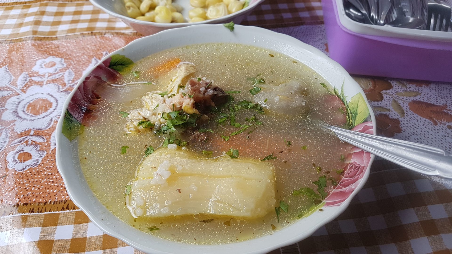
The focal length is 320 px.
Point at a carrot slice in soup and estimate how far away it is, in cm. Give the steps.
Location: (165, 66)
Edge pixels: (152, 72), (180, 60)
Size in pixels = √((180 − 152)² + (72 − 60)²) = 30 px
True size ≈ 2.5 cm
Depth = focal length × true size ÷ size in pixels = 320 × 2.5 ÷ 30 = 26.7 cm
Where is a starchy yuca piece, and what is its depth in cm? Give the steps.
Location: (201, 185)
Edge pixels: (130, 183), (274, 187)
Size in pixels = √((274 − 130)² + (187 − 183)²) = 144 px
True size ≈ 8.3 cm
Depth = focal length × true size ÷ size in pixels = 320 × 8.3 ÷ 144 = 18.4 cm
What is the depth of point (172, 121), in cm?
22.0
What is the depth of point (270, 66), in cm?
26.5
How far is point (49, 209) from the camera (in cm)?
22.0
